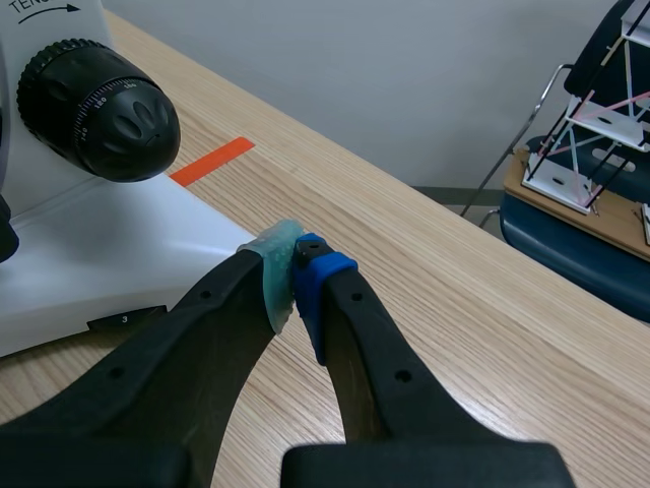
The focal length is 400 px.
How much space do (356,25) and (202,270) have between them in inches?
35.26

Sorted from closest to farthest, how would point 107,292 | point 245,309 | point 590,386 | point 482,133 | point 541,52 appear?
point 245,309 → point 107,292 → point 590,386 → point 541,52 → point 482,133

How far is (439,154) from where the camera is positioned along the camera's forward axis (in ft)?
4.104

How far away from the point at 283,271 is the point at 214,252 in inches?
5.25

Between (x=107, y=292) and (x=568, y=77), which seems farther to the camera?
(x=568, y=77)

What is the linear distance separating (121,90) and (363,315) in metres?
0.148

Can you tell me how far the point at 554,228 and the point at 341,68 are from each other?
0.641m

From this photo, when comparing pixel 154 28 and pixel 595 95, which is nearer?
pixel 595 95

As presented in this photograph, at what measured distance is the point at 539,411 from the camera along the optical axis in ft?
0.837

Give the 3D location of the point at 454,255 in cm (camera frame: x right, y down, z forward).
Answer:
(10.3, 1.1, 33.3)

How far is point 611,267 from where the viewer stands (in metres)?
0.773

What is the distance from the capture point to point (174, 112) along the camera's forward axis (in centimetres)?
18.1

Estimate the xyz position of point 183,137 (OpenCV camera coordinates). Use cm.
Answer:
(-14.2, -10.0, 37.9)

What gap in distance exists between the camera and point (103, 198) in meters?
0.229

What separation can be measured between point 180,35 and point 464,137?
0.828 metres

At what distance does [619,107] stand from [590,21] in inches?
11.25

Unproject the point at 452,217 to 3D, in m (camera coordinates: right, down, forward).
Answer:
(0.111, -0.023, 0.364)

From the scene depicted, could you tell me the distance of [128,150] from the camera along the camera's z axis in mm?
166

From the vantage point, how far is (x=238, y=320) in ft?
0.315

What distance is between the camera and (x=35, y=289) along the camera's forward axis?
197 millimetres

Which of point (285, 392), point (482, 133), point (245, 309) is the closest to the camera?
point (245, 309)

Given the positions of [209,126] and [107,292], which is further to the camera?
[209,126]

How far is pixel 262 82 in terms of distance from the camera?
1.028 meters
